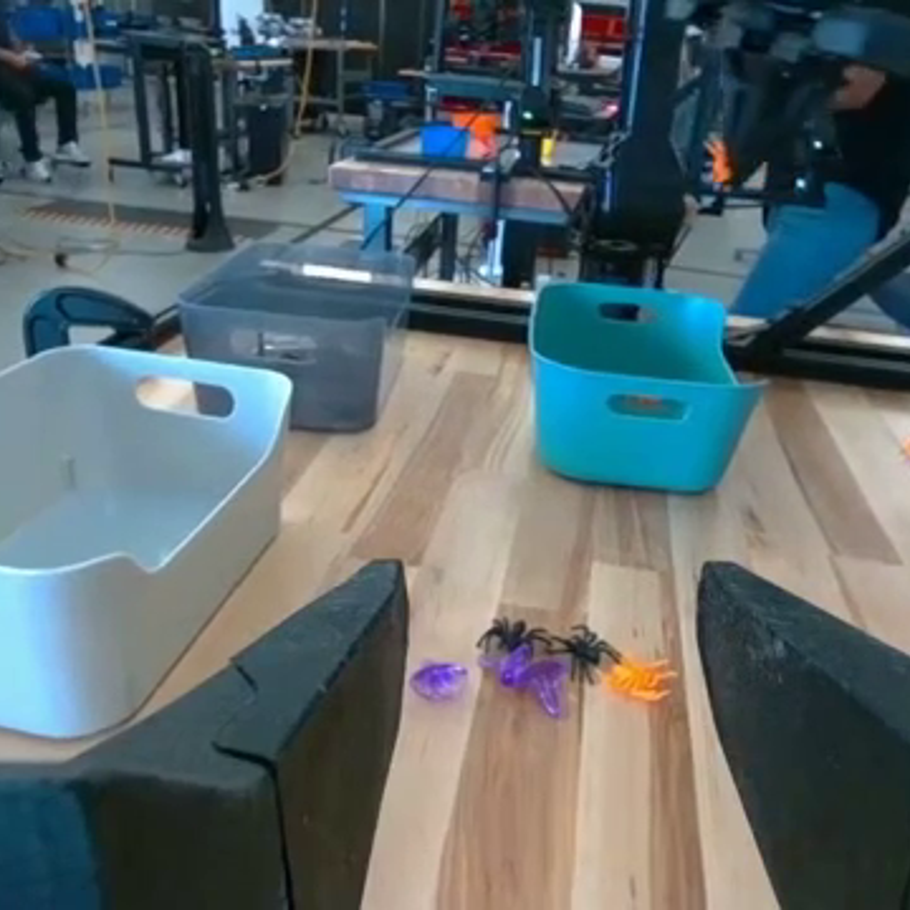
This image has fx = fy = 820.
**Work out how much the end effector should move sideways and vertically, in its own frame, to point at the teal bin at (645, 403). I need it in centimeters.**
Shift 8.8 cm to the right and 8.4 cm down.

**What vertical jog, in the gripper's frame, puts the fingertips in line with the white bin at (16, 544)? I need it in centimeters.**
You'd move 12.1 cm down.

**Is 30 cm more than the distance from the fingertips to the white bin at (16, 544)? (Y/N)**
N.

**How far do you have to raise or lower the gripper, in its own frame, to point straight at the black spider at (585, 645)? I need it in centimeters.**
The gripper should go 15.0 cm down.

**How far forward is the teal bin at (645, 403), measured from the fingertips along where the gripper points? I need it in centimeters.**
Approximately 39.9 cm.

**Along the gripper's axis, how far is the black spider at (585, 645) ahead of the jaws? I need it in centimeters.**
About 22.6 cm, forward only.

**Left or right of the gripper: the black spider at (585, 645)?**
Looks like right.

